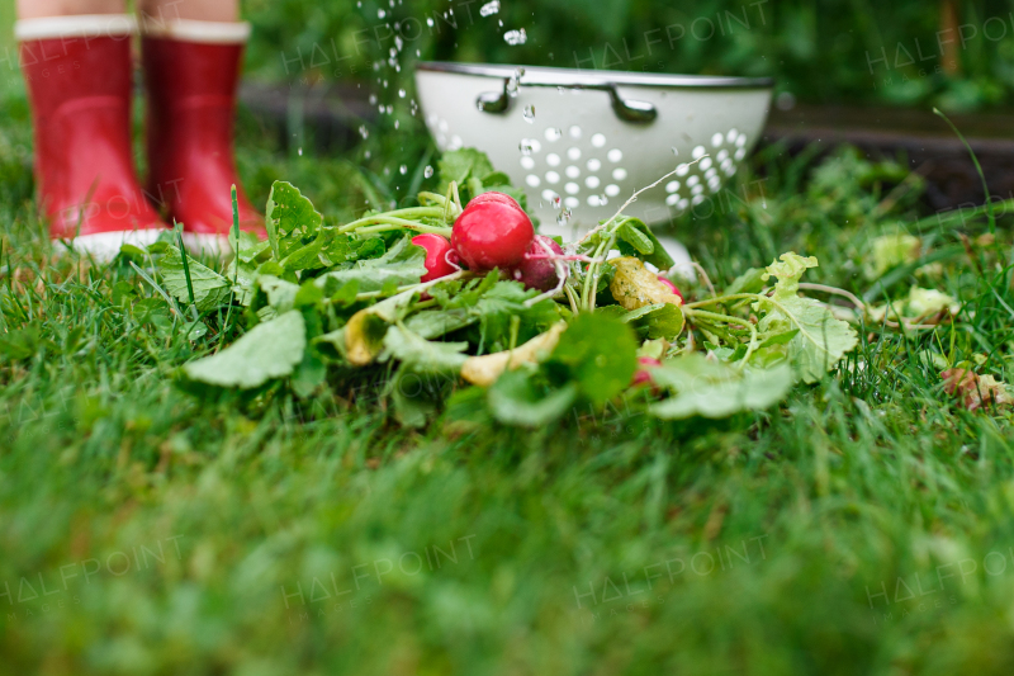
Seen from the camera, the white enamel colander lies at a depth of 861 mm.
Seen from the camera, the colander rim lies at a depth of 862 mm.
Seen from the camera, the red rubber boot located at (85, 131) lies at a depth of 958 mm.
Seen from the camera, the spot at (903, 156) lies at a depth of 1101 mm.
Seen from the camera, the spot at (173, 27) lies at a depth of 1022 mm.
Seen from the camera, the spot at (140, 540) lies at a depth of 555 mm.
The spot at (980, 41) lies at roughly 1348 mm from the camera.
